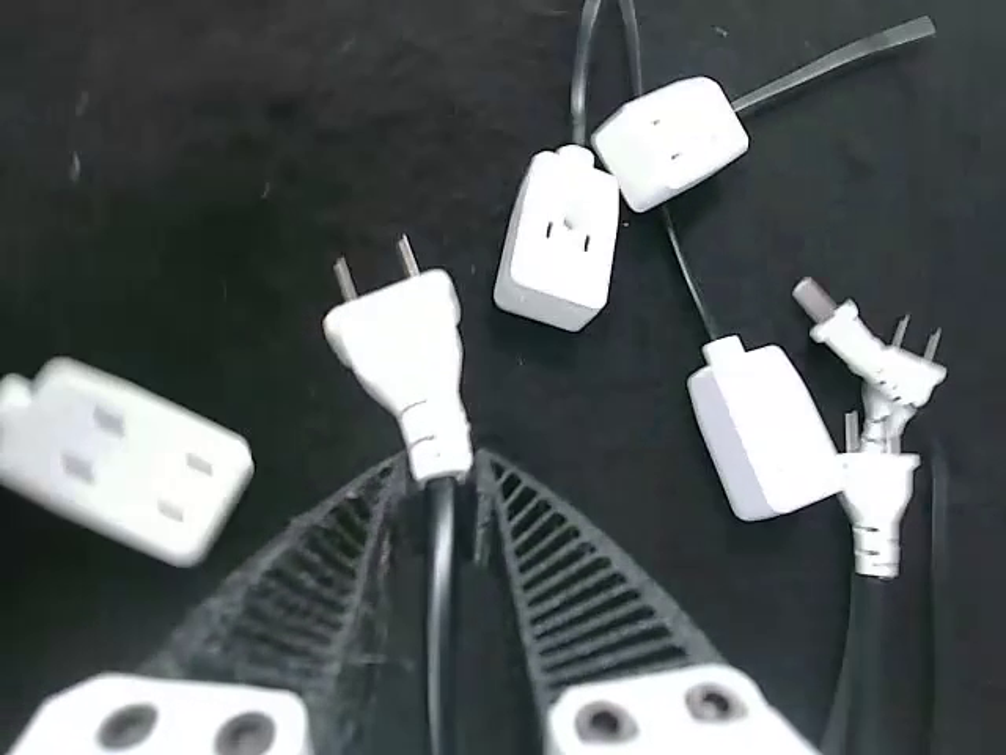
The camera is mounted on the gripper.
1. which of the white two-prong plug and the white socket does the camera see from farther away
white socket
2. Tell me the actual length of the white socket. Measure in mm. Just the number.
54
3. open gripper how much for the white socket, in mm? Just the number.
31
